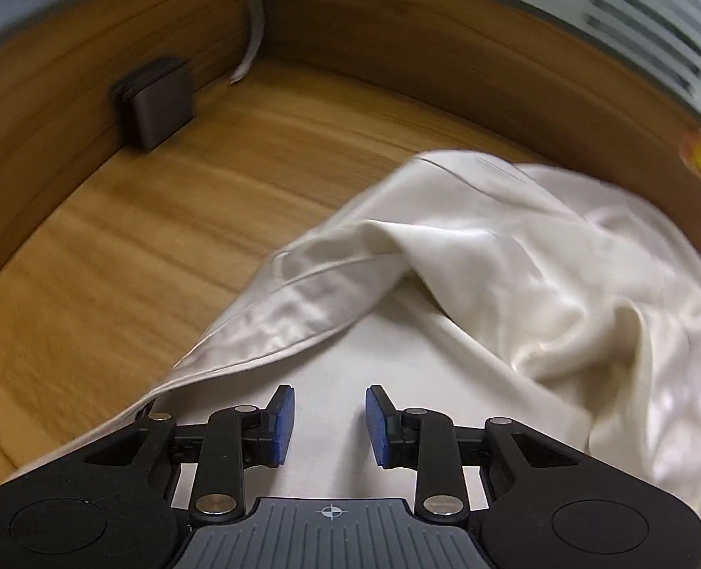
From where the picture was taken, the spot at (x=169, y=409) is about 13.1cm away.
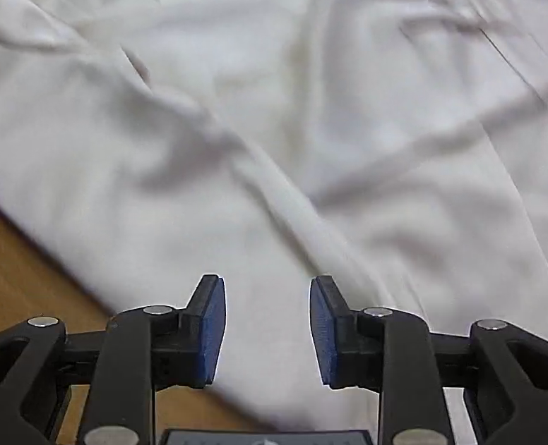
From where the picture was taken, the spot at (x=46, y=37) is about 27.6cm away.
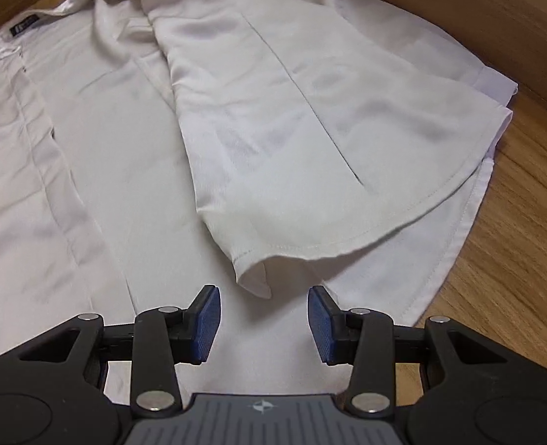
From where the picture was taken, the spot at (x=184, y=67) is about 27.4cm away.
